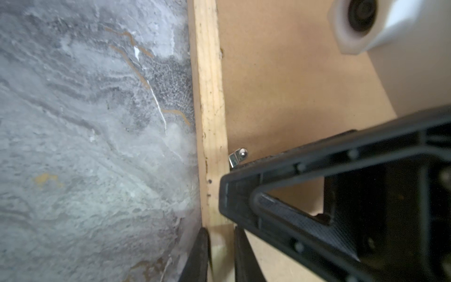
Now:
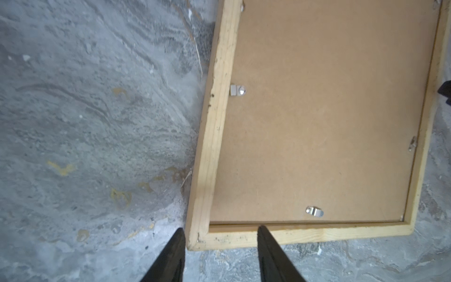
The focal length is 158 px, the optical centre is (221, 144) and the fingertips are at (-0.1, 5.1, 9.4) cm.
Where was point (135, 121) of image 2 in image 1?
[76, 214]
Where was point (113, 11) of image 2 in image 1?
[22, 71]
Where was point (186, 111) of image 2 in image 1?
[150, 179]
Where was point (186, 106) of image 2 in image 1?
[150, 172]
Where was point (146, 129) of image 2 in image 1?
[95, 219]
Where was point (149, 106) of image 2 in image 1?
[96, 186]
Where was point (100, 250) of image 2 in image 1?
out of view
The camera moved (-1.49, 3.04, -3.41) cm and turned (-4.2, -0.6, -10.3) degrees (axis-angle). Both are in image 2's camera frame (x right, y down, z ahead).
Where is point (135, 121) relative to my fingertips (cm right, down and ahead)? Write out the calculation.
Same point in image 1: (76, 214)
Lens distortion: small
Without the rotation = (76, 214) rotated by (4.2, 0.6, 10.3) degrees = (73, 174)
Parallax in x = 73 - 135 = -62 px
Pixels from centre = 73 - 221 = -148 px
Depth = (focal length × move right - pixels from centre × move ahead) / parallax = (158 × (-1.49) - (-148) × (-3.41)) / (-62) = (-235.42 - 504.68) / (-62) = -740.1 / (-62) = 11.9 cm
Right of the camera = (x - centre x) × depth / focal length = (135 - 221) × 11.9 / 158 = -6.5 cm
Down from the camera = (y - centre y) × depth / focal length = (121 - 144) × 11.9 / 158 = -1.7 cm
Offset = (right, down, depth) - fingertips = (-6.5, -1.7, 11.9) - (-0.1, 5.1, 9.4) = (-6.4, -6.8, 2.5) cm
Between the fingers? no
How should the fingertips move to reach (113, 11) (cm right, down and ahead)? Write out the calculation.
Same point in image 1: (22, 71)
Lens distortion: small
Without the rotation = (22, 71) rotated by (4.2, 0.6, 10.3) degrees = (35, 21)
Parallax in x = 35 - 113 = -78 px
Pixels from centre = 35 - 221 = -186 px
Depth = (focal length × move right - pixels from centre × move ahead) / parallax = (158 × (-1.49) - (-186) × (-3.41)) / (-78) = (-235.42 - 634.26) / (-78) = -869.68 / (-78) = 11.1 cm
Right of the camera ≈ -7.6 cm
Down from the camera ≈ -8.8 cm
Offset = (right, down, depth) - fingertips = (-7.6, -8.8, 11.1) - (-0.1, 5.1, 9.4) = (-7.5, -13.9, 1.7) cm
Between the fingers? no
